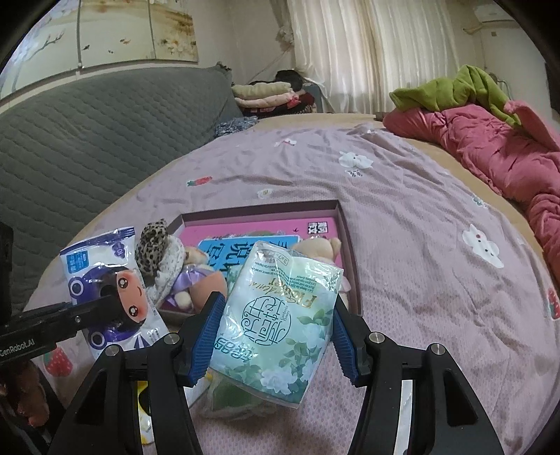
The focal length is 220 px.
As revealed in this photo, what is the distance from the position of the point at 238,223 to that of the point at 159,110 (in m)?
0.892

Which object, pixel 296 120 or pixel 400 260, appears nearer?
pixel 400 260

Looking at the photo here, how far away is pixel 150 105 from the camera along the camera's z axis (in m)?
0.749

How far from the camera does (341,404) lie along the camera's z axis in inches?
5.27

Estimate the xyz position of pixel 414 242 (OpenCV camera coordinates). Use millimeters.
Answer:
(196, 3, 262)

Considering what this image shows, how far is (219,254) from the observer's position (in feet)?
1.037

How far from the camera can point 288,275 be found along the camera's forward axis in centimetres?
10.9

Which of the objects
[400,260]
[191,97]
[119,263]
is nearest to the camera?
[119,263]

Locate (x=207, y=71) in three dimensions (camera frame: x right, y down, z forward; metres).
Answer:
(-0.525, -1.277, 1.205)

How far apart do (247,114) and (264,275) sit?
6.324 feet

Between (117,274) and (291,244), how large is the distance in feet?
0.751

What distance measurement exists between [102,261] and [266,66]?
113.08 inches

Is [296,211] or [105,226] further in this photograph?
[105,226]

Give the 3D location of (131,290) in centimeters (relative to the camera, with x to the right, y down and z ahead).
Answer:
(-11.5, 4.0, 14.0)

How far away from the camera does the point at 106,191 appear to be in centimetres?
58.1

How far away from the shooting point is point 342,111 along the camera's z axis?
88.77 inches

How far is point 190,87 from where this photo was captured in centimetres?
101.0

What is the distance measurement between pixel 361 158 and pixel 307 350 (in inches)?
21.60

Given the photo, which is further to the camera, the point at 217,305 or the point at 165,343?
the point at 217,305

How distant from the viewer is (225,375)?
85 millimetres

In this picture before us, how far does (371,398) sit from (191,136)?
128.0 cm

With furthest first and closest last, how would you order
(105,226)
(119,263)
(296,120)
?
(296,120) > (105,226) > (119,263)

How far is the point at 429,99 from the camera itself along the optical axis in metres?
0.587
